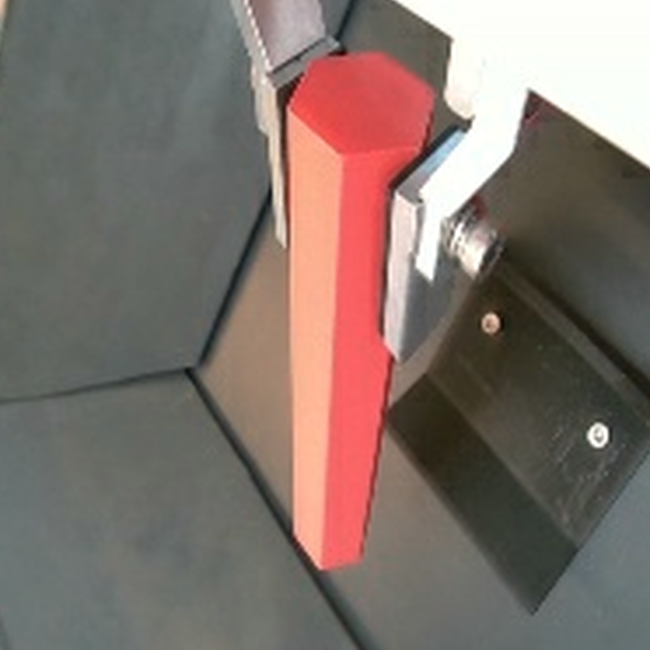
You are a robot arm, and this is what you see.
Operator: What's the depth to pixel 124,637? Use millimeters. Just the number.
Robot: 387
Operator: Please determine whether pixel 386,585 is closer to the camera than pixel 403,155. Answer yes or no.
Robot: No
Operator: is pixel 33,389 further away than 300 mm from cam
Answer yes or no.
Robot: Yes
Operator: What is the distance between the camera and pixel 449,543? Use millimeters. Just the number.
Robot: 347
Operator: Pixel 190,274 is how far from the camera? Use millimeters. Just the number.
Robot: 453
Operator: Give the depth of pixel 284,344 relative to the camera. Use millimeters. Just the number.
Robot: 429
